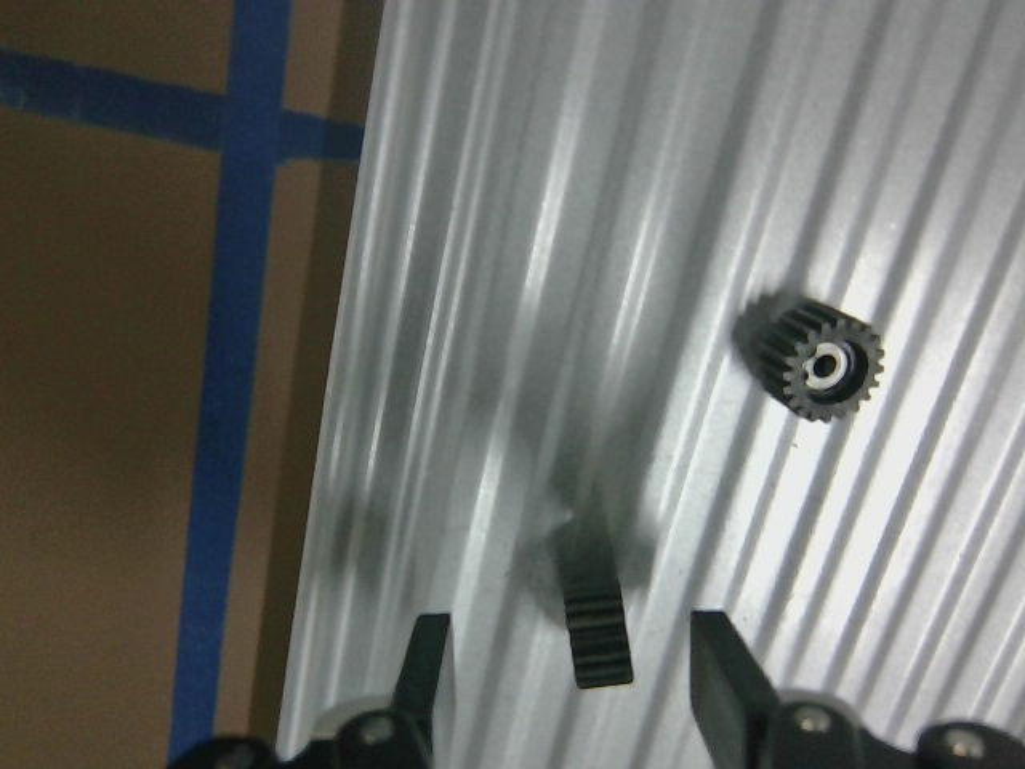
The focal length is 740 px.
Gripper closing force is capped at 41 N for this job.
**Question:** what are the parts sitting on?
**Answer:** a ridged, silvery metal-looking surface

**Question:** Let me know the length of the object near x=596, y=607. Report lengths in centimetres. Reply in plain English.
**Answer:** I'd put the object near x=596, y=607 at 1.8 cm.

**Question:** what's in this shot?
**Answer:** A wrist-camera view of a dark toothed gear and a small dark ribbed piece on a ridged silvery surface, with black gripper fingers at the bottom edge and a taped brown area on the left.

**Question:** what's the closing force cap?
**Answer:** 41 N

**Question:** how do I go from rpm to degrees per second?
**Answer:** Multiply the rpm by 6.

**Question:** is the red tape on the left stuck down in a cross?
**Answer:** The tape does cross over itself, but it's blue, not red.

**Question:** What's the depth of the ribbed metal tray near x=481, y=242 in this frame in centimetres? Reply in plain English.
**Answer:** Maybe 14.2 cm.

